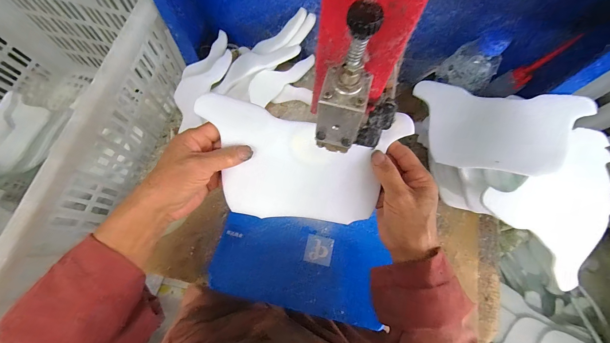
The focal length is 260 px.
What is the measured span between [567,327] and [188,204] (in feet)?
2.80

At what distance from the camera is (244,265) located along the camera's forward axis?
1.454ft

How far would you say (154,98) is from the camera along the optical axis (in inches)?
21.48

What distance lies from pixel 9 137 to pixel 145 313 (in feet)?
1.98

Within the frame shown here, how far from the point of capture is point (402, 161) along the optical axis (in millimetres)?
308

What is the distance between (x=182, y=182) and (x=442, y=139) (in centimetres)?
38.6

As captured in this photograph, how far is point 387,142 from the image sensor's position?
1.024 feet

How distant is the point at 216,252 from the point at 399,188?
32.6cm

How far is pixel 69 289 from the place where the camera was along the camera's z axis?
0.23m

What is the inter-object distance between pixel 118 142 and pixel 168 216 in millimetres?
300

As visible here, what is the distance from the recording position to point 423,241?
0.878 feet

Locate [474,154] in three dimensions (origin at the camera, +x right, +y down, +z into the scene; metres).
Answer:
(0.263, -0.027, 0.403)

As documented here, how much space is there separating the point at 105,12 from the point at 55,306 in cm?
64.4

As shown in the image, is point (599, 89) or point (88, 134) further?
point (599, 89)

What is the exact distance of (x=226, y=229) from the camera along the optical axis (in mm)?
456

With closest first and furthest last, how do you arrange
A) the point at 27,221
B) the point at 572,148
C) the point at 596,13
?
the point at 27,221
the point at 596,13
the point at 572,148

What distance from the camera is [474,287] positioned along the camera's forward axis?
0.44 m

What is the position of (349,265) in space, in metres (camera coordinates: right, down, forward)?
(0.075, 0.158, 0.438)

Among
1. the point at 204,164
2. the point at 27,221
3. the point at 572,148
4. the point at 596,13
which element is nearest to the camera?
the point at 204,164

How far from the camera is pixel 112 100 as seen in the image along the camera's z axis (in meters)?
0.41

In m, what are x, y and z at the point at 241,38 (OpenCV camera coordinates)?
(-0.137, -0.289, 0.561)

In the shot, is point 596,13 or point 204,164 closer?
point 204,164
